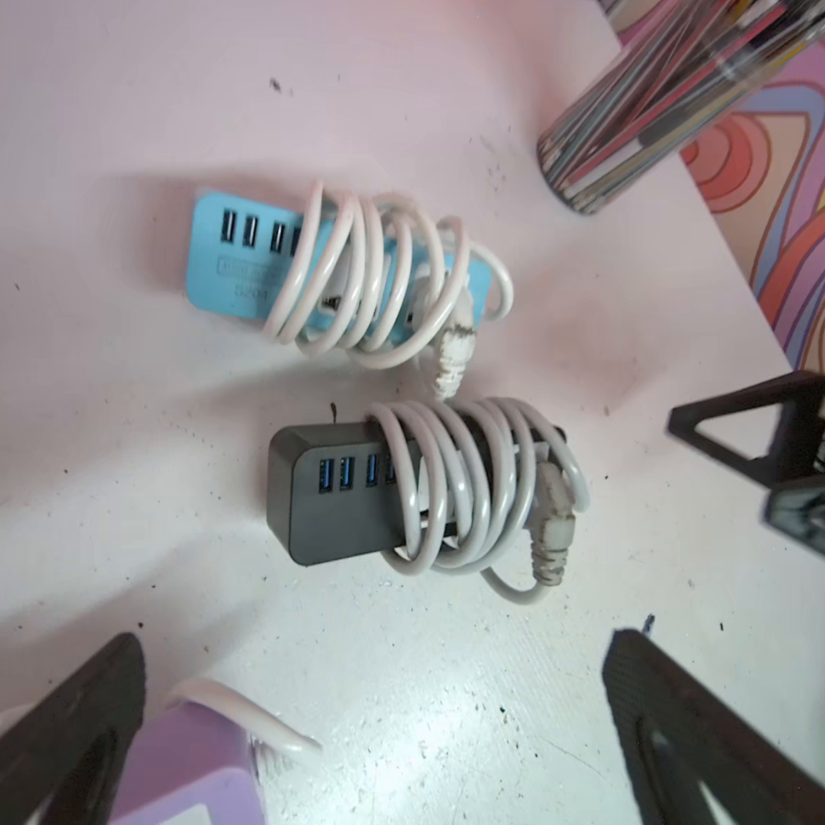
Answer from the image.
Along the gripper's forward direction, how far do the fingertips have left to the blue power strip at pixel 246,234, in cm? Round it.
around 16 centimeters

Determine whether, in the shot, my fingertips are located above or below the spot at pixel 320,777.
above

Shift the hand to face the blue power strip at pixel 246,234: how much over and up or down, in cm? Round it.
left by 6 centimeters, then up by 5 centimeters

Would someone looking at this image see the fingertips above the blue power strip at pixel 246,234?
no

